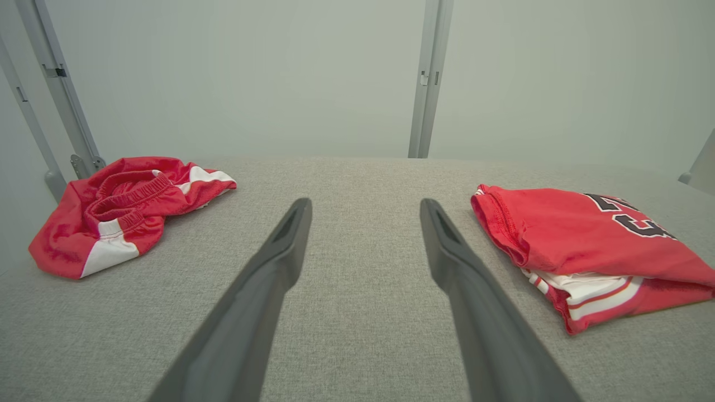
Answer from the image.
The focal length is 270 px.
Q1. So how far is pixel (618, 178) from pixel (527, 61) in cm?
A1. 42.6 centimetres.

Q2. Looking at this photo, what's the depth of pixel (346, 53) in cm?
A2. 72.5 centimetres.

Q3. Please compare pixel (80, 78) and pixel (618, 178) and say which is nearer to the camera.
A3. Pixel (618, 178).

Q4. Along the viewing direction, how far away is pixel (527, 61) in cm?
A4. 74.3 centimetres.

Q5. distance camera pixel (304, 194)
[cm]
A5. 38.4 centimetres.

Q6. From the camera, how far is pixel (522, 127) in cm?
A6. 83.3 centimetres.

Q7. I'm wondering how far pixel (546, 45) is from pixel (304, 194). [cm]
A7. 79.3 centimetres.

Q8. Find the distance between pixel (546, 45) and the camera. [cm]
A8. 72.5 centimetres.

